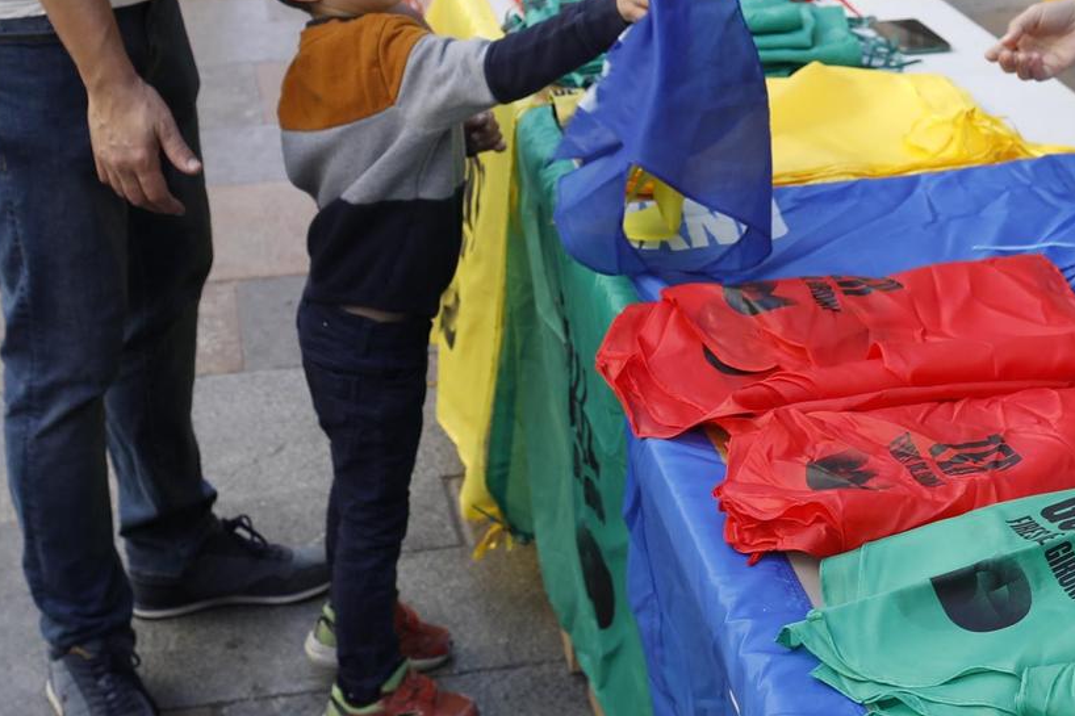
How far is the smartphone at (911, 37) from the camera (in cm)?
381.6
